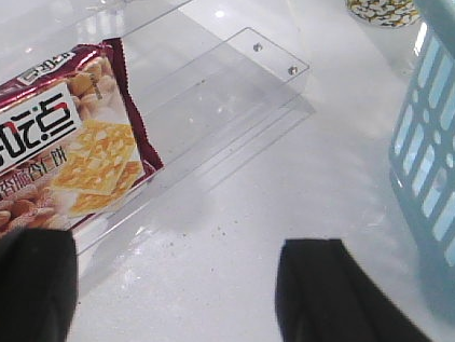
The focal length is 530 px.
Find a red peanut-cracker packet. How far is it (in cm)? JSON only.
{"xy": [46, 150], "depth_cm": 33.6}
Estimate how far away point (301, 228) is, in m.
0.41
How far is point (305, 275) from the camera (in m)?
0.10
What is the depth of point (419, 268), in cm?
38.6
